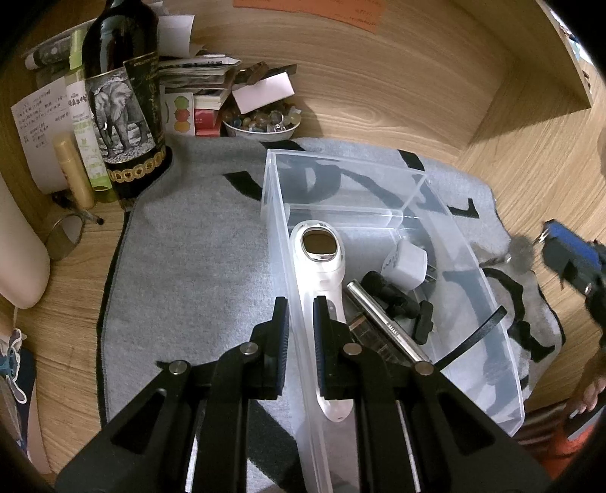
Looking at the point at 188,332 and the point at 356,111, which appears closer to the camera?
the point at 188,332

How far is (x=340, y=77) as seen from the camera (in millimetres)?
295

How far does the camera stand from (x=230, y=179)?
24.2 cm

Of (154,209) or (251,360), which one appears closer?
(251,360)

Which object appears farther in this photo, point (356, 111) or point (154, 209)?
point (356, 111)

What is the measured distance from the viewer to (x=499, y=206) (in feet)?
1.161

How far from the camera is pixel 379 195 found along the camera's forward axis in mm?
222

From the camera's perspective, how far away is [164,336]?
0.142 meters

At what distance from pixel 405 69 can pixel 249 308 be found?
16.63 inches

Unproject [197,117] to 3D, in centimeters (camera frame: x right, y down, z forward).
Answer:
(-12.0, -14.6, 21.7)

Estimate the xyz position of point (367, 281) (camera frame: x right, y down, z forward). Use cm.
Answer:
(5.4, 3.0, 19.0)

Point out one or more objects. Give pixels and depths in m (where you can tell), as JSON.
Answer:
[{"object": "dark wine bottle", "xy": [125, 99]}, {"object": "metal pen", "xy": [386, 326], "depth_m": 0.168}, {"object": "clear plastic bin", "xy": [503, 383]}, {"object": "fuzzy keychain", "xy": [520, 250]}, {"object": "grey mat", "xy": [189, 266], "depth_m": 0.181}, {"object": "white plug adapter", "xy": [405, 262], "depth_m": 0.181}]

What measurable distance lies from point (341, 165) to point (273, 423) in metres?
0.205

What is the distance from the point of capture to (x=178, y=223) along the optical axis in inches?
7.84

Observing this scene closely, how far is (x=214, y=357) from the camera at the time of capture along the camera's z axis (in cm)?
14.4

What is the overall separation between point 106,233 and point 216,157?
156 mm

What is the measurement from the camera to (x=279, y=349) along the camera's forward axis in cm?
7.9

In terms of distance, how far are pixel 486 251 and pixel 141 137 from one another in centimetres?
46.4
